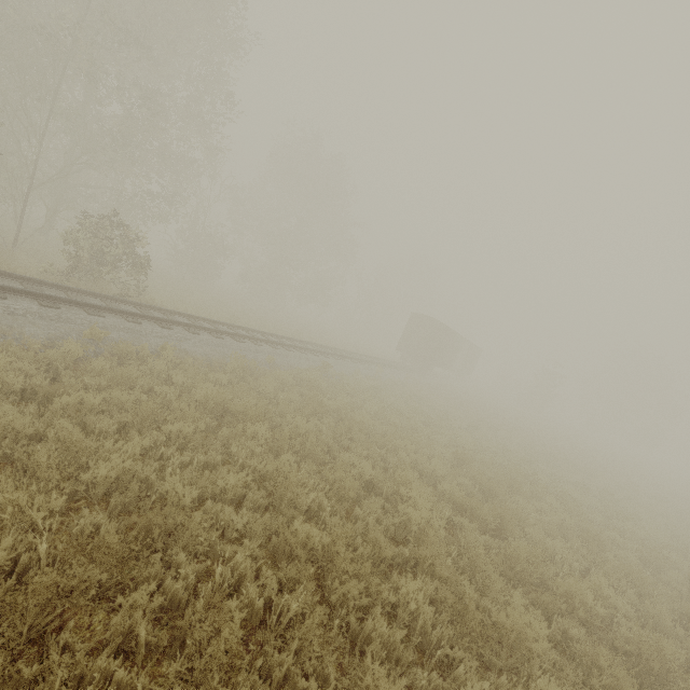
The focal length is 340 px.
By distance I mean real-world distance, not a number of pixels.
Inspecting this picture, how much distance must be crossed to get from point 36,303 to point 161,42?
53.5 feet

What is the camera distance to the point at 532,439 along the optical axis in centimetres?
2161

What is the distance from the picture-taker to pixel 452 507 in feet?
25.5

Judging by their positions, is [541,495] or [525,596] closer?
[525,596]

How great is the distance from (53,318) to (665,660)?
1319 centimetres

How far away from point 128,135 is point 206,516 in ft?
70.2

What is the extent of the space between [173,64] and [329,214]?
20.3 meters

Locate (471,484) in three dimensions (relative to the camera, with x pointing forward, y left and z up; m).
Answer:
(10.02, -3.68, -4.06)

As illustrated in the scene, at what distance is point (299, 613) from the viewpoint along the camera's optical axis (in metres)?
3.64

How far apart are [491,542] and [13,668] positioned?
23.9ft

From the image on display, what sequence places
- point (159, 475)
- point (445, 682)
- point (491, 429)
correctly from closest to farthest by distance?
point (445, 682) < point (159, 475) < point (491, 429)

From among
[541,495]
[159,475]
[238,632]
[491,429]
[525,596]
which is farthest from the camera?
[491,429]

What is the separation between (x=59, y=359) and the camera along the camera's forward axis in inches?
273

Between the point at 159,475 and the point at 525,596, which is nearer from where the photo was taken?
the point at 159,475

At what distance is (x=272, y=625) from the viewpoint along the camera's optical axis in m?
3.59

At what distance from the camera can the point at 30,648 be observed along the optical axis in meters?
2.78

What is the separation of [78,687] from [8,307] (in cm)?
808

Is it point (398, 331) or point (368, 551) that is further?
point (398, 331)

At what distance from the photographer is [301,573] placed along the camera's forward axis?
12.9ft

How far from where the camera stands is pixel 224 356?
11359mm

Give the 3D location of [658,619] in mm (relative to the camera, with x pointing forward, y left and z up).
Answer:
(6348, -5762, -5048)
